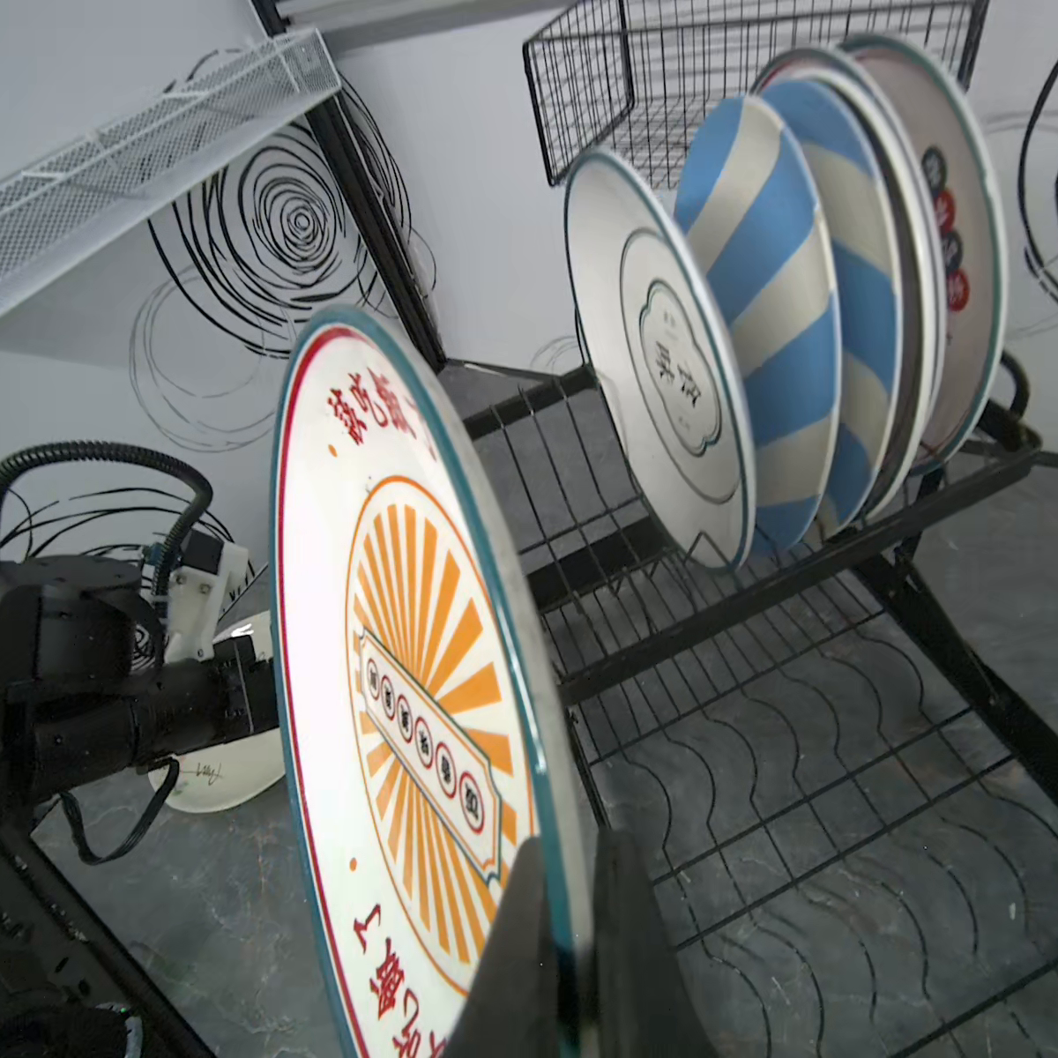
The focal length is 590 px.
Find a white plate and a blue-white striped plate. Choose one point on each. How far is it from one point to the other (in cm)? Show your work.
White plate: pixel (654, 332), depth ≈ 30.6 cm
Blue-white striped plate: pixel (748, 207), depth ≈ 25.1 cm
Gap in the image plane ≈ 4.6 cm
Depth gap = 30.6 − 25.1 = 5.5 cm
Straight-line distance = √(gap in the image plane² + depth gap²) = √(4.6² + 5.5²) = 7.2 cm
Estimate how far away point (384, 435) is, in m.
0.147
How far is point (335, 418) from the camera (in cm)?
16.6
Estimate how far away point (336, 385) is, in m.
0.156
